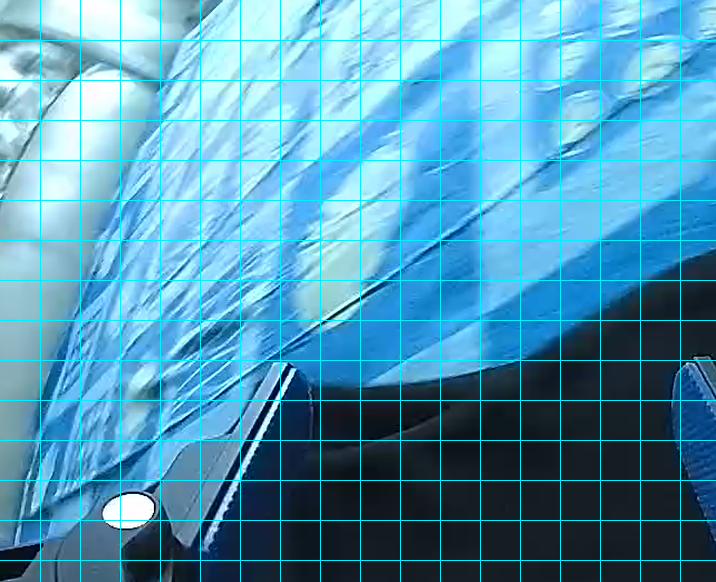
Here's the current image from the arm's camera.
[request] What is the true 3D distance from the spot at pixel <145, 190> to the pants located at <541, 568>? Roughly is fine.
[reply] 49 in
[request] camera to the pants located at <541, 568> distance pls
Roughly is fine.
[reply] 8 in
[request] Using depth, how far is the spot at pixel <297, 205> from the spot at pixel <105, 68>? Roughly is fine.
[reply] 56 in
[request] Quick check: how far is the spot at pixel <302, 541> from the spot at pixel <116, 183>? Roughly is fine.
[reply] 58 in
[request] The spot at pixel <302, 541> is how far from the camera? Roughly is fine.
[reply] 11 in
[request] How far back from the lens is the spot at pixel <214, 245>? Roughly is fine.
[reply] 28 in
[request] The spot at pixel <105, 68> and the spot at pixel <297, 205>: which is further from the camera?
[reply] The spot at pixel <105, 68>
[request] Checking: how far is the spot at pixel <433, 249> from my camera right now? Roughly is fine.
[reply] 14 in
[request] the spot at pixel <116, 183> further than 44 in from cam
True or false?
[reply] True
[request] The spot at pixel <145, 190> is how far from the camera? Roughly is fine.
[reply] 52 in
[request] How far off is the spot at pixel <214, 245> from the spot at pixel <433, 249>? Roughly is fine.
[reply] 16 in
